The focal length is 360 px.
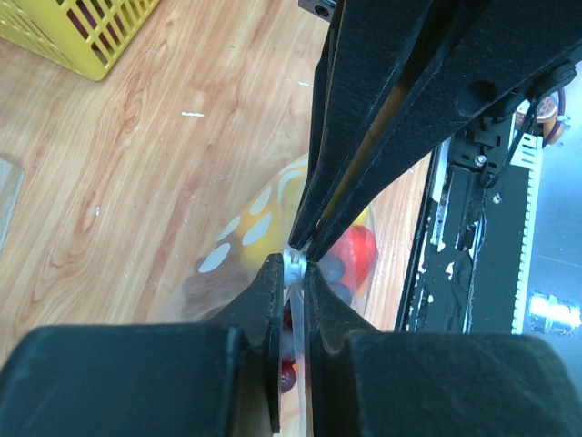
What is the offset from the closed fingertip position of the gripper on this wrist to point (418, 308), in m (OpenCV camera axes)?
(0.137, 0.078, 0.247)

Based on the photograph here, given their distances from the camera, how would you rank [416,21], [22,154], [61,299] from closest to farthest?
[416,21]
[61,299]
[22,154]

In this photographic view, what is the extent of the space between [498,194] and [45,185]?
20.86 inches

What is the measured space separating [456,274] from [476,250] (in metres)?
0.038

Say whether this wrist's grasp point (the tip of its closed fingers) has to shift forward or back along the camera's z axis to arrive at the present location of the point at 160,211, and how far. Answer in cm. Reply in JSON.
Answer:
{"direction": "forward", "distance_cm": 25.0}

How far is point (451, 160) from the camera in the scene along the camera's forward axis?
0.437 meters

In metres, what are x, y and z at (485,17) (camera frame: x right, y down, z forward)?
(0.038, -0.041, 0.071)

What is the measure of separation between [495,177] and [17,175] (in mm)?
553

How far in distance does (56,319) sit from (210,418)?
1.381ft

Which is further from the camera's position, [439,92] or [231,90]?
[231,90]

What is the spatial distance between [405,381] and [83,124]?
0.483 metres

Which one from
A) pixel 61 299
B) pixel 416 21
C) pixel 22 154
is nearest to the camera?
pixel 416 21

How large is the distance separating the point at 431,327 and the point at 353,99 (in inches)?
14.14

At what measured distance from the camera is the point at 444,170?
1.436 ft

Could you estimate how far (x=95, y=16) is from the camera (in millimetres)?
361

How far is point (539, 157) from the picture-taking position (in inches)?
17.76

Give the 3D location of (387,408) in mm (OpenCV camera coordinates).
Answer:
(8, 16, 30)

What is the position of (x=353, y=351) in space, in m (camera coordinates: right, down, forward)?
(0.005, 0.012, 0.033)

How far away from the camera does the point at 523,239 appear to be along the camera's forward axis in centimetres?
42.1

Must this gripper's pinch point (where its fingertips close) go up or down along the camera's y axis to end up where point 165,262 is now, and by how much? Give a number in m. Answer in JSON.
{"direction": "down", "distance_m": 0.026}

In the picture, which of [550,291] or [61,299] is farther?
[550,291]

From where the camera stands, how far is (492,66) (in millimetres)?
77

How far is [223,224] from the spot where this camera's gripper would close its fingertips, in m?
0.265

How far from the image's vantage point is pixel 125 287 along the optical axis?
377 mm

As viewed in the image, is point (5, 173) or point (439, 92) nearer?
point (439, 92)

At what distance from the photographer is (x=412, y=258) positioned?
410mm

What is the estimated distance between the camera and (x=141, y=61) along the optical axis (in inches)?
17.37
